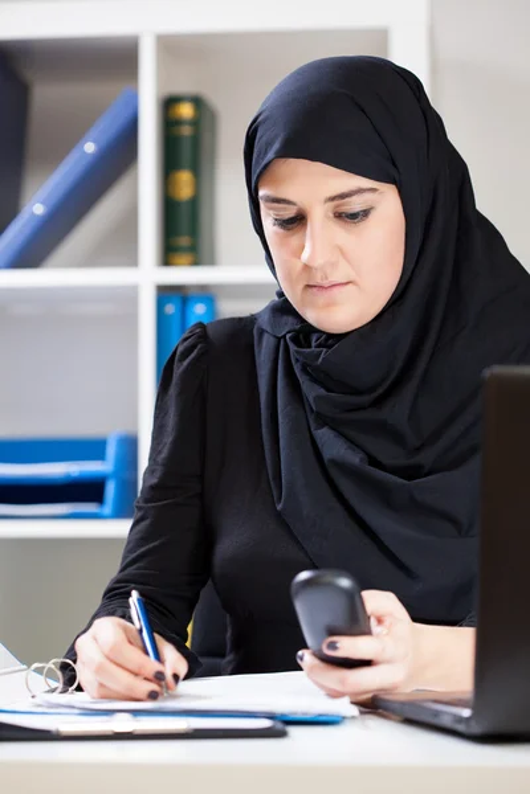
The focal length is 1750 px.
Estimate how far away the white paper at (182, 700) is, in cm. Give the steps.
Opposite edges: (36, 696), (350, 703)
Actual size ≈ 24.2 cm
Size in the image = √((350 − 36)² + (703 − 696)²) = 314 px
Depth = focal length × actual size ÷ size in the image = 1750 × 24.2 ÷ 314 = 134.9 cm
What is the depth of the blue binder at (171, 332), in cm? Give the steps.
Opposite edges: (158, 294), (158, 384)
Actual size ≈ 13.8 cm
Size in the image = 384 − 294 = 90 px
Depth = focal length × actual size ÷ size in the image = 1750 × 13.8 ÷ 90 = 268.3 cm
